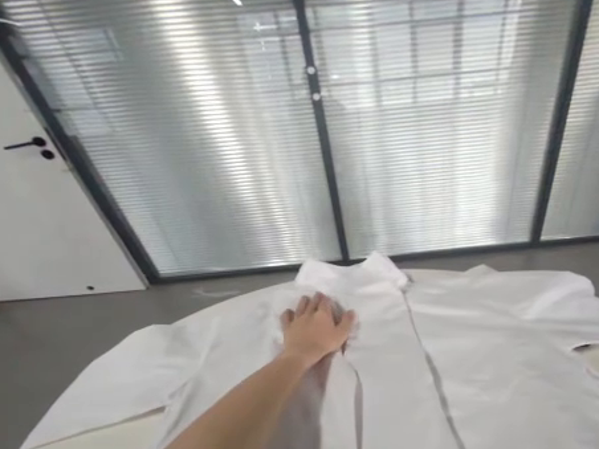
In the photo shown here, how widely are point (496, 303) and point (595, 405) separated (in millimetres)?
232

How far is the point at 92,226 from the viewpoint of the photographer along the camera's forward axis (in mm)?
2310

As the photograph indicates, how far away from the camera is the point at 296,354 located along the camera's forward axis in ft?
1.475

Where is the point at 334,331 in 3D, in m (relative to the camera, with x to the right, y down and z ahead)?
(0.044, 0.184, 0.528)

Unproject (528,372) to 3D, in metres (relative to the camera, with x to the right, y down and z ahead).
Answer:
(0.263, 0.220, 0.417)

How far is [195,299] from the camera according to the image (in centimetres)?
221.7

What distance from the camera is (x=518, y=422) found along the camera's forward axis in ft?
1.146

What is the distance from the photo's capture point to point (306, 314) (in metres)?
0.554

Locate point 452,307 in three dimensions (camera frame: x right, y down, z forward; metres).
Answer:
(0.225, 0.156, 0.578)

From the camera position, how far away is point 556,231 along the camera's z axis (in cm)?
218.2

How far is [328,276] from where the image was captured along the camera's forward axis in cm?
71.2

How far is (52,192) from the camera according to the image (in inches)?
88.68

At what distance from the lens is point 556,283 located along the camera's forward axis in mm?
581
